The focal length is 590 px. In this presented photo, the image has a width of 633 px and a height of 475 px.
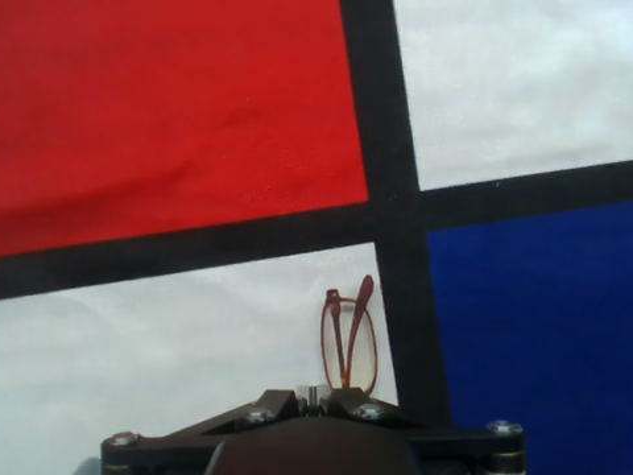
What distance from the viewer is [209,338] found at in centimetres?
29.0

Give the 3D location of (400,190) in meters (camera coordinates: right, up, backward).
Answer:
(0.042, 0.023, -0.297)

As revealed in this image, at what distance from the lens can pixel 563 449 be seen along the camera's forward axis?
0.305 m

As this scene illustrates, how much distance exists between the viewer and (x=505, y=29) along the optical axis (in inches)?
11.82

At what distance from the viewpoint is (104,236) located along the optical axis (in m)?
0.286

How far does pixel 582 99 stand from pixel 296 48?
5.84 inches

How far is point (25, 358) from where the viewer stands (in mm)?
283

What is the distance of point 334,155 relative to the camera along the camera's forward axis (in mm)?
294

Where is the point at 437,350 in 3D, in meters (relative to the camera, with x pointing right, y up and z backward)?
(0.061, -0.057, -0.300)

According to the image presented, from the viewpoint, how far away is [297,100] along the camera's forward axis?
0.292 meters

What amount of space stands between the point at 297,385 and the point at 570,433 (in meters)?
0.142

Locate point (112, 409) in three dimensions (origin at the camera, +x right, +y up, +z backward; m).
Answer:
(-0.097, -0.082, -0.287)

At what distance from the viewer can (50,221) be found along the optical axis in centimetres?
28.3

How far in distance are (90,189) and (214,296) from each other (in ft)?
0.254

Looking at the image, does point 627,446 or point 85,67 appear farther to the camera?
point 627,446

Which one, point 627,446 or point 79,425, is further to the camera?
point 627,446

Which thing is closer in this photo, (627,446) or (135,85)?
(135,85)

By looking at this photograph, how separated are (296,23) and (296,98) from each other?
0.120 feet

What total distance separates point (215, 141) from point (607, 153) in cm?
19.9

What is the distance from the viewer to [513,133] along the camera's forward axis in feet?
0.989

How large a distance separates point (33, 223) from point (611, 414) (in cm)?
30.2
